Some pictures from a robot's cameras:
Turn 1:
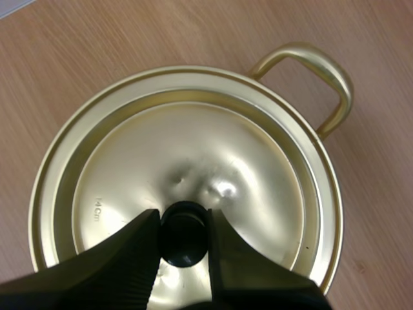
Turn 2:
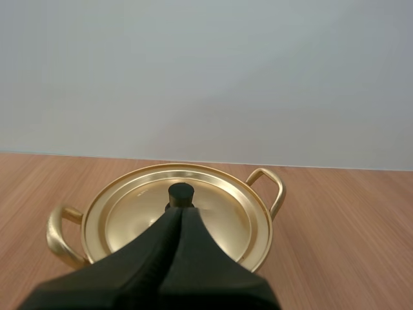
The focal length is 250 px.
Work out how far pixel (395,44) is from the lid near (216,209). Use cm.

37.1 cm

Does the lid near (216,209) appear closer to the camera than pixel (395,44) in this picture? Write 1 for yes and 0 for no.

1

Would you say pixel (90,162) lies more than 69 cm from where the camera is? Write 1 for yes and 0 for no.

0

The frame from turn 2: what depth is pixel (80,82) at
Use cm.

36.1 cm

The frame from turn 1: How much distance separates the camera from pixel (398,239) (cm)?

20.6 cm

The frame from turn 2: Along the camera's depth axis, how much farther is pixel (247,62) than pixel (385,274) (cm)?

9.2 cm

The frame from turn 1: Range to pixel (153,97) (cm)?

14.0 cm

